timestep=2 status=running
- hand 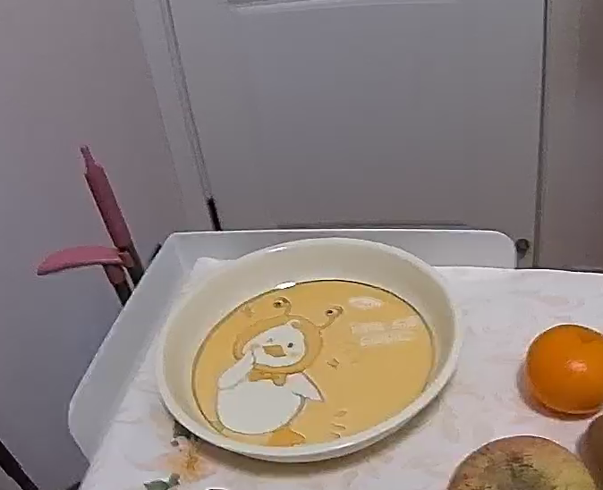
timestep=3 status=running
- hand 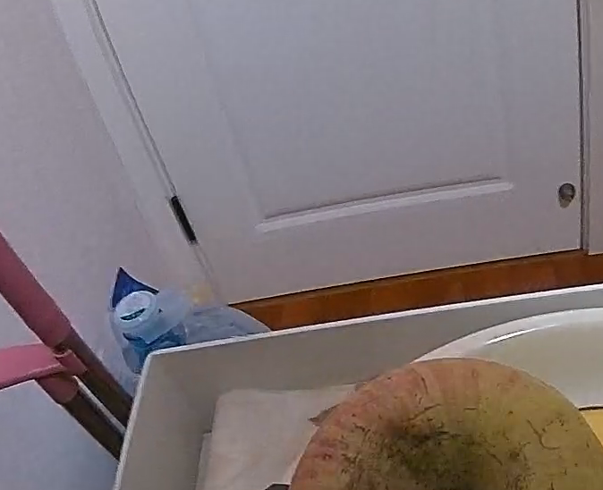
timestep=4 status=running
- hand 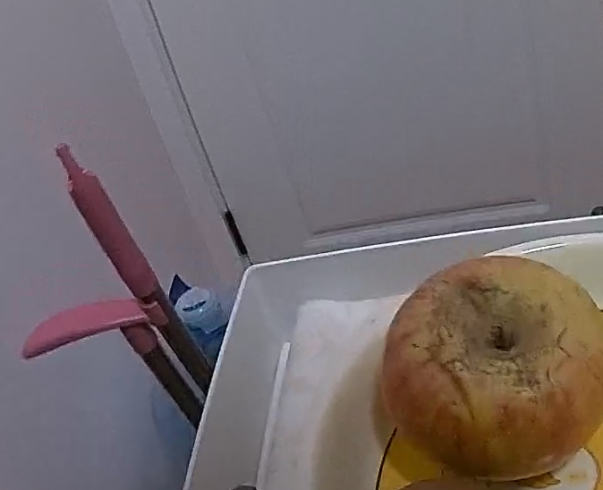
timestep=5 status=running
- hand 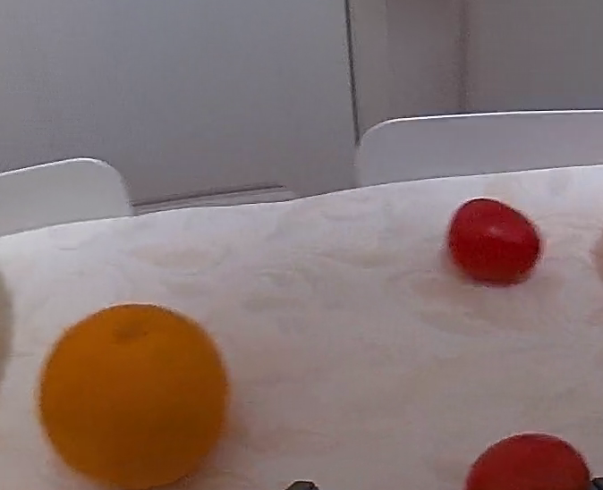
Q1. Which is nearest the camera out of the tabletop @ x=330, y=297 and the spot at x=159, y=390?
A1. In this photo, of the tabletop @ x=330, y=297 and the spot at x=159, y=390, the one closer to the camera is the spot at x=159, y=390.

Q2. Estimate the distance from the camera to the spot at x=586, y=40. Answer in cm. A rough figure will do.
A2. In camera coordinates, the spot at x=586, y=40 has a depth of 47 cm.

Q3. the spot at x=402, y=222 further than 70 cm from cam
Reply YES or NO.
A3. NO

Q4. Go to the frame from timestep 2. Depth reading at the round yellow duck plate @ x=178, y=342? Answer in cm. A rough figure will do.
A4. The estimated depth of the round yellow duck plate @ x=178, y=342 from the camera is 44 cm.

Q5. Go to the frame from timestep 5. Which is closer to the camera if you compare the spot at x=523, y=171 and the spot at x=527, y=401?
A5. The nearer to the camera, of the spot at x=523, y=171 and the spot at x=527, y=401, is the spot at x=527, y=401.

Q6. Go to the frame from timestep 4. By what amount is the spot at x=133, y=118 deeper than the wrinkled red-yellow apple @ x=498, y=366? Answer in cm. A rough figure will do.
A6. The camera's distance to the spot at x=133, y=118 is greater than its distance to the wrinkled red-yellow apple @ x=498, y=366 by 97 cm.

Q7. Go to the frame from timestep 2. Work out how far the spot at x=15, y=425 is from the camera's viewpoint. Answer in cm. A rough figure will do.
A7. The spot at x=15, y=425 is at a depth of 96 cm.

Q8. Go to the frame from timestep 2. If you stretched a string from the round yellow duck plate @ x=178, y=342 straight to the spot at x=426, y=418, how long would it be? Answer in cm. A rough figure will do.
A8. A straight line from the round yellow duck plate @ x=178, y=342 to the spot at x=426, y=418 would be 17 cm long.

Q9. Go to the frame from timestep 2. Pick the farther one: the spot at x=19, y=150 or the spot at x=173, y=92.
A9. In terms of distance to the camera, between the spot at x=19, y=150 and the spot at x=173, y=92 the larger belongs to the spot at x=173, y=92.

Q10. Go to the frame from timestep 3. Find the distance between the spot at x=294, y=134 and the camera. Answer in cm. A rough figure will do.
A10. The range from the camera to the spot at x=294, y=134 is 115 cm.

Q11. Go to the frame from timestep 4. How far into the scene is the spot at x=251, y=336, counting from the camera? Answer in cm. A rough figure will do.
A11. From the lens, the spot at x=251, y=336 is about 27 cm away.

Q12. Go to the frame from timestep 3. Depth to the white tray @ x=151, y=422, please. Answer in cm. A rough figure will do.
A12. The white tray @ x=151, y=422 sits 21 cm from the camera.

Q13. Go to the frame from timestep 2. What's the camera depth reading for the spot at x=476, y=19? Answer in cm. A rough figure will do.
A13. Seen from the camera, the spot at x=476, y=19 lies at a depth of 119 cm.

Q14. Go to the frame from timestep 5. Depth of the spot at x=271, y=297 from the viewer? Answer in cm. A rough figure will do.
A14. The range from the camera to the spot at x=271, y=297 is 25 cm.

